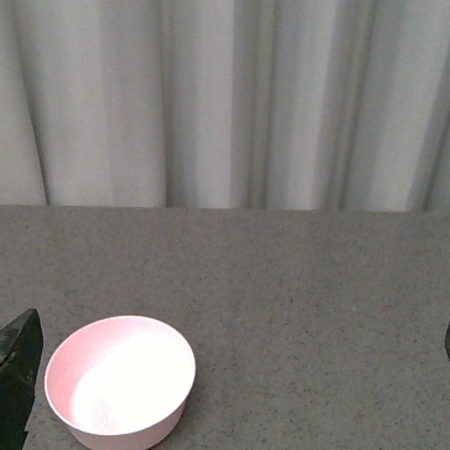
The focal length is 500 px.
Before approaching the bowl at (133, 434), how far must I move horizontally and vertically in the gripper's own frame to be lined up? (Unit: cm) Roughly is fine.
5 left; 25 down
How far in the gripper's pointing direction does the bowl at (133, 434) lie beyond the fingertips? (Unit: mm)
152
